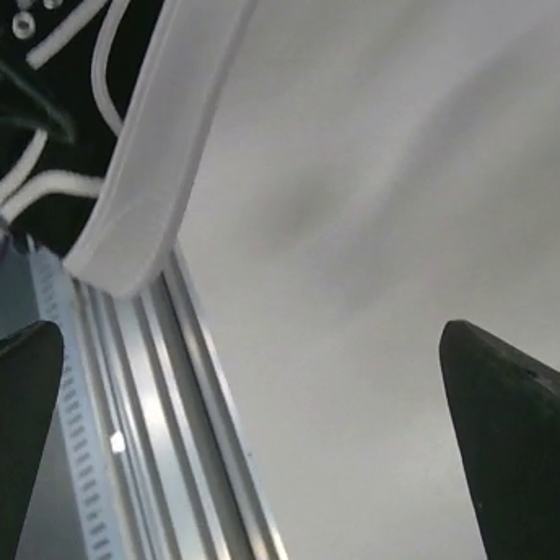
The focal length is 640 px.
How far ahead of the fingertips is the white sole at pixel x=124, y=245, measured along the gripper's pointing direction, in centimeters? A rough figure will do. 10 cm
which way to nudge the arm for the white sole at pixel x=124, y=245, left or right left
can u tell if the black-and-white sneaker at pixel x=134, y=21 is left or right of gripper left
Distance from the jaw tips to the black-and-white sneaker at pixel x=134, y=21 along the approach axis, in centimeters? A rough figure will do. 15 cm
